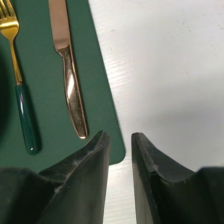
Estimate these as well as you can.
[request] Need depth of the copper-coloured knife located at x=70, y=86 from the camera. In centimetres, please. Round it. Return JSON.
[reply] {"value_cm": 23}
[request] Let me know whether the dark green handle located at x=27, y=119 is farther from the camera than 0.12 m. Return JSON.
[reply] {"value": true}
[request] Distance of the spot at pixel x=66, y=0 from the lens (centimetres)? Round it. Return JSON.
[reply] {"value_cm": 22}
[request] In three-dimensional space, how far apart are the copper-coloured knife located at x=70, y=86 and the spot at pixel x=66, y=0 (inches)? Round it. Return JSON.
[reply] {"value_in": 4}
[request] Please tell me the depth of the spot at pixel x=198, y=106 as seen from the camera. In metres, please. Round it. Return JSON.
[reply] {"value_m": 0.22}
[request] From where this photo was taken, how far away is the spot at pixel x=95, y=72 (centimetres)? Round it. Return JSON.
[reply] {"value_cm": 23}
